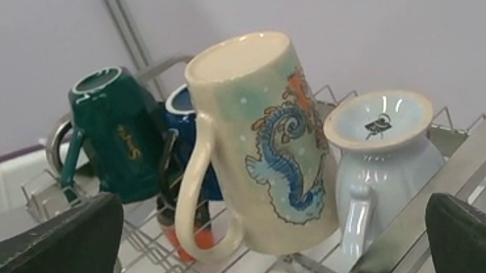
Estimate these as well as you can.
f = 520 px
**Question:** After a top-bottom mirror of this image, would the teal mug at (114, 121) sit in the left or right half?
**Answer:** left

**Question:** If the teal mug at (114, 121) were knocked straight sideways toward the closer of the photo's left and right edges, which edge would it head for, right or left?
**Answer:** left

